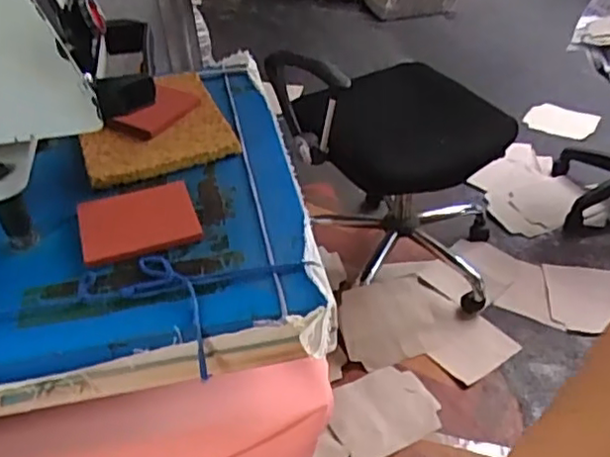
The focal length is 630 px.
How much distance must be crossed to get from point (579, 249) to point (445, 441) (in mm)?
948

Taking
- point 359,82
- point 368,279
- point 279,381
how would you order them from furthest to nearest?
point 368,279 → point 359,82 → point 279,381

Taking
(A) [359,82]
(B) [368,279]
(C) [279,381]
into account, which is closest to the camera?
(C) [279,381]

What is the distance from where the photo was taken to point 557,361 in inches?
69.21

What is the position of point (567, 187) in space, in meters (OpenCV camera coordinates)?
(1.026, -0.160, 2.454)

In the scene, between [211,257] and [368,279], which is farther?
[368,279]

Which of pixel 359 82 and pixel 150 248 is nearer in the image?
pixel 150 248

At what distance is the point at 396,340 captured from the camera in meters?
1.803

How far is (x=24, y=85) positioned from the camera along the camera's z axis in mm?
432

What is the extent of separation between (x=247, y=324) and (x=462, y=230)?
1.788 m

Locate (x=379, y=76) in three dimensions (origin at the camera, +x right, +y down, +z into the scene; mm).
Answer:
(218, -443, 1833)

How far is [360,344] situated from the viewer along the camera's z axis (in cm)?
178.7

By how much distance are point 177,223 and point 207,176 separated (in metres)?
0.082

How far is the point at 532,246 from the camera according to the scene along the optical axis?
7.187 ft

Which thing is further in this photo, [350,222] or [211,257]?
[350,222]

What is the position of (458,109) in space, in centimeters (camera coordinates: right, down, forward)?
(44.8, -34.7, 182.8)

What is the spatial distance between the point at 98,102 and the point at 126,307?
0.150m

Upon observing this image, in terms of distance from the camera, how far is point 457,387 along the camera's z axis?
5.545 ft

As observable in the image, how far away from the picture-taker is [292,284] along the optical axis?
467 mm

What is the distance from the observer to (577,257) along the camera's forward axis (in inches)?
84.26

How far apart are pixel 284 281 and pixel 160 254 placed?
0.104 meters

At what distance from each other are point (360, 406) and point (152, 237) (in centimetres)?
127.4

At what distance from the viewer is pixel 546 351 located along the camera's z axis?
1.792 metres
